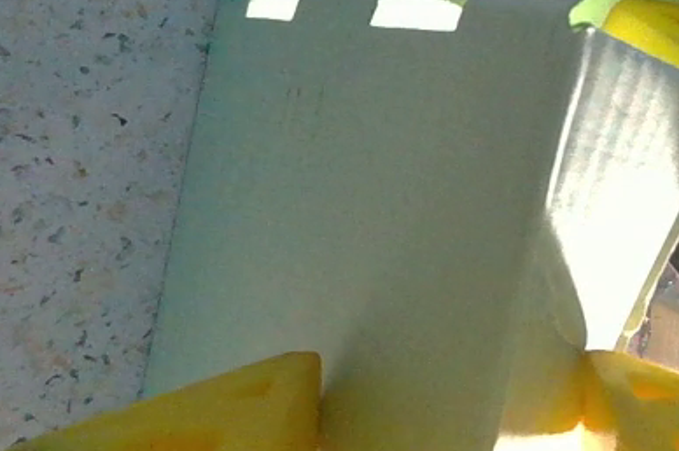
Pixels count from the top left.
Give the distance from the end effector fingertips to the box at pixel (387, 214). I'd put it at 25 mm.
